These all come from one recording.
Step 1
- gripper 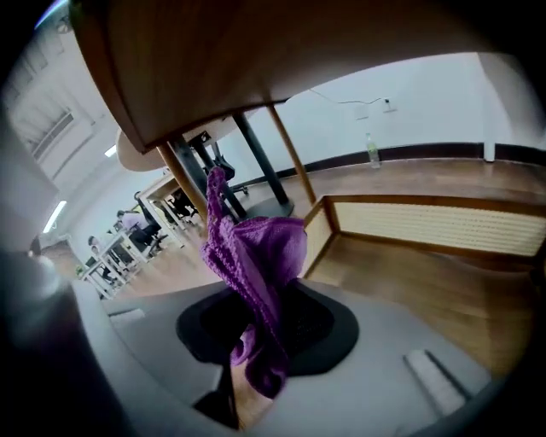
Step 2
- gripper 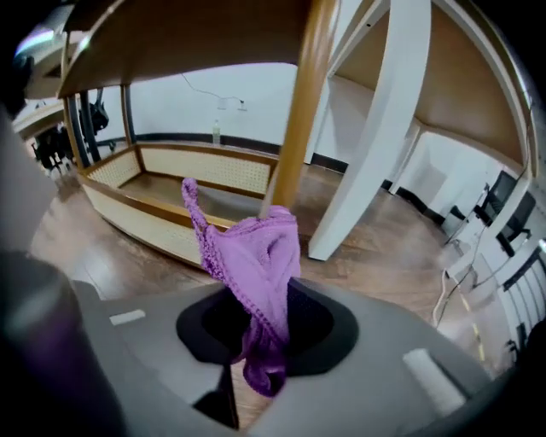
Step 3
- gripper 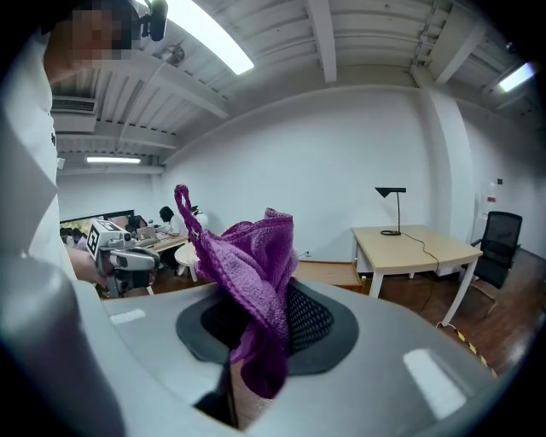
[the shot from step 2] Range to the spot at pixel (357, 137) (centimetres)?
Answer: 82.8 cm, roughly.
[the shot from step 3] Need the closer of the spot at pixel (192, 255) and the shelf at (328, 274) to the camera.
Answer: I'd say the shelf at (328, 274).
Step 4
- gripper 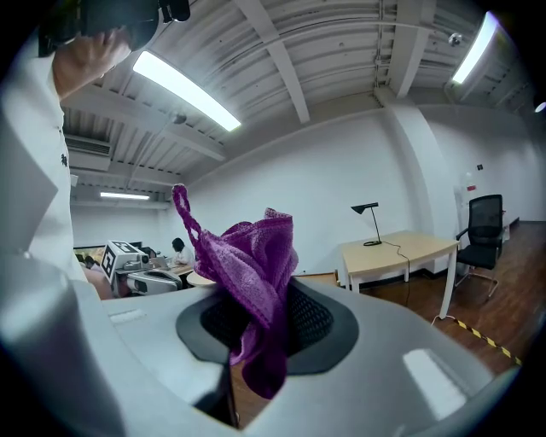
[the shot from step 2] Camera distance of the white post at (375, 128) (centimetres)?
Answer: Depth: 14.7 cm.
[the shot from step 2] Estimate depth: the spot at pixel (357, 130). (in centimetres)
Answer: 78.7 cm or so.
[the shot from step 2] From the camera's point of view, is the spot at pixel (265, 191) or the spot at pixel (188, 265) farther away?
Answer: Farther: the spot at pixel (265, 191)
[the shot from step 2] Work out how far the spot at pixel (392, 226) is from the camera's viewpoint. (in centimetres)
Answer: Roughly 53.8 cm.
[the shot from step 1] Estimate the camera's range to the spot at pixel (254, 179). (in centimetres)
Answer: I'd say 228.4 cm.
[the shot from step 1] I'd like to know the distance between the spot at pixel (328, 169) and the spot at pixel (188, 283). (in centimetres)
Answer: Somewhere around 140.5 cm.
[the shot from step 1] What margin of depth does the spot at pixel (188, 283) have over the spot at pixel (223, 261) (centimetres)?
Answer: Approximately 56.6 cm.
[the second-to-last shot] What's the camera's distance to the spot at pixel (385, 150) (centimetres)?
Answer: Close to 114.2 cm.
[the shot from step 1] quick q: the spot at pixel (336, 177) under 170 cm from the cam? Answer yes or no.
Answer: yes
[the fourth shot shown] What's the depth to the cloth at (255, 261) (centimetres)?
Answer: The cloth at (255, 261) sits about 9.0 cm away.
